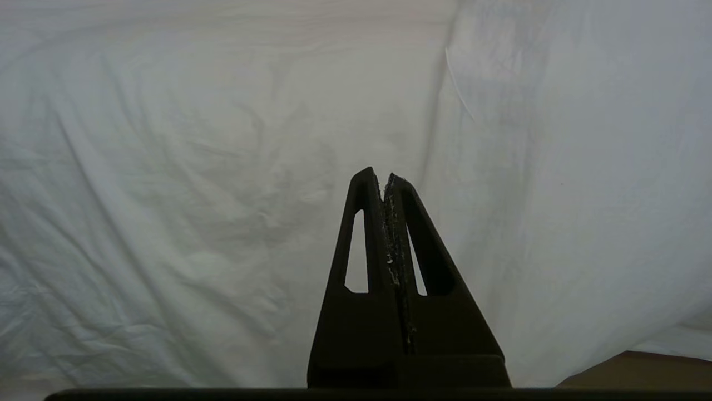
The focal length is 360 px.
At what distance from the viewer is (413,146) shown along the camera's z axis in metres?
0.314

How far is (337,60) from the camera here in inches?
13.83

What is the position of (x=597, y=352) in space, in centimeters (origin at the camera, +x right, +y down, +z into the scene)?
(18.8, 11.8, 27.4)

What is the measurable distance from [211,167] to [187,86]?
8.8 cm

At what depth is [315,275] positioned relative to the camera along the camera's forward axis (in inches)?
13.25

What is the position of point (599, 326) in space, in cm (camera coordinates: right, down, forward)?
(18.4, 9.4, 26.5)

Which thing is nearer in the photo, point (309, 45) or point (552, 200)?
point (552, 200)

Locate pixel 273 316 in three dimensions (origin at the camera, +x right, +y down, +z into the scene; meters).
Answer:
(-0.084, 0.116, 0.359)

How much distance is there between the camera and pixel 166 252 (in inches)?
13.27

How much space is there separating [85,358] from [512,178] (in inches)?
18.40

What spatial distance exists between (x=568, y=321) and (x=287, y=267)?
0.240 metres

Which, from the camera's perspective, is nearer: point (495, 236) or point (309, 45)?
point (495, 236)

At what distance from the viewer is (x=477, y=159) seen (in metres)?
0.289

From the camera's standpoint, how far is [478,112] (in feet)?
0.960

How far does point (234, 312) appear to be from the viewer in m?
0.356

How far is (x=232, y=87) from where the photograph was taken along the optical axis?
34.5cm

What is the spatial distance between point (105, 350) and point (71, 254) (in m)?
0.109

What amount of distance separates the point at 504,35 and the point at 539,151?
0.124m

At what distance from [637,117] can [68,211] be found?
498 millimetres

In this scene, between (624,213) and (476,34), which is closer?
(624,213)

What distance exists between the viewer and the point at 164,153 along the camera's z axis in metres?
0.332
